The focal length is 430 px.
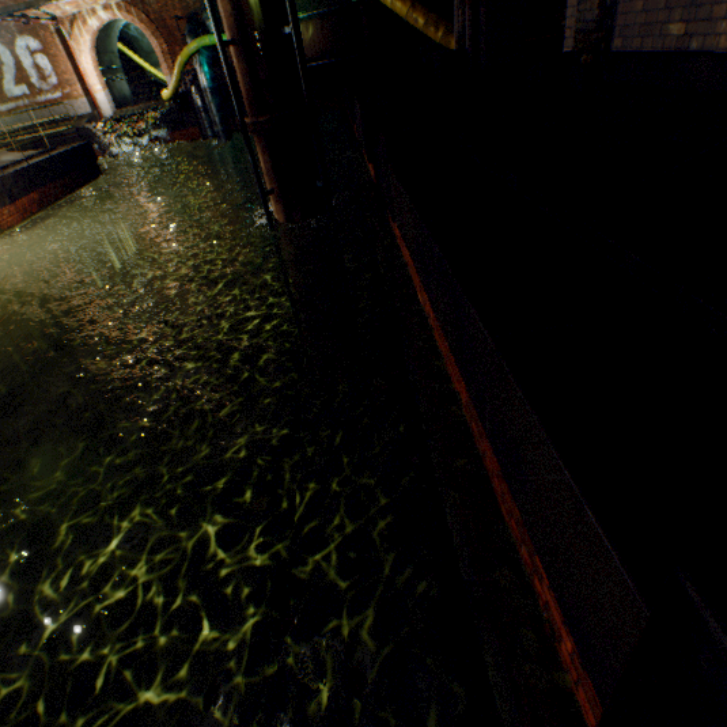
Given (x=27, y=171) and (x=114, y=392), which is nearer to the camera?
(x=114, y=392)

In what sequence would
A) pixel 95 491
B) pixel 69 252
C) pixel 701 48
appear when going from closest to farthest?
pixel 701 48 < pixel 95 491 < pixel 69 252

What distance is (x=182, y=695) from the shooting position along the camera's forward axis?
5.83 metres

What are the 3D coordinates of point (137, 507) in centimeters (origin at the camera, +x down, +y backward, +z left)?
(273, -817, 433)

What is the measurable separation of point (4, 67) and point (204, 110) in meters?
10.5

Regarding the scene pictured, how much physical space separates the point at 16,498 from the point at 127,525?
272 cm

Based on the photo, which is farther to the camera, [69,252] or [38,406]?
[69,252]

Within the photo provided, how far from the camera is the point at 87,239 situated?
1452cm

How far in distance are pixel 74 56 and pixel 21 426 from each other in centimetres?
1896

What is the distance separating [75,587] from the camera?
721cm

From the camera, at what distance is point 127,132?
65.5ft

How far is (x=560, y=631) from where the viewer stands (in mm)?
2051

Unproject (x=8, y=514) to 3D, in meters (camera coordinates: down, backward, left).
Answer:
(2.94, -8.23, 6.97)

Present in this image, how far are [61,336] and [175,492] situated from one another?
7429mm

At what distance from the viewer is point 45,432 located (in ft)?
32.4

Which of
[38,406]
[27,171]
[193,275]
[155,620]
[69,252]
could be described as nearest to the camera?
[155,620]

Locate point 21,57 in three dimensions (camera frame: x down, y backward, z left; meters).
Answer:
(-14.40, -19.00, 16.11)

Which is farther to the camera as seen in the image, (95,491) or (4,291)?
(4,291)

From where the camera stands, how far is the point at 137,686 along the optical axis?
5968mm

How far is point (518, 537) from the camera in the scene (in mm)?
2488

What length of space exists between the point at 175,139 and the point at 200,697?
21603 millimetres

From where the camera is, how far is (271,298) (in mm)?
14676

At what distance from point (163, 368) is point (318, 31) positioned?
32.6 feet
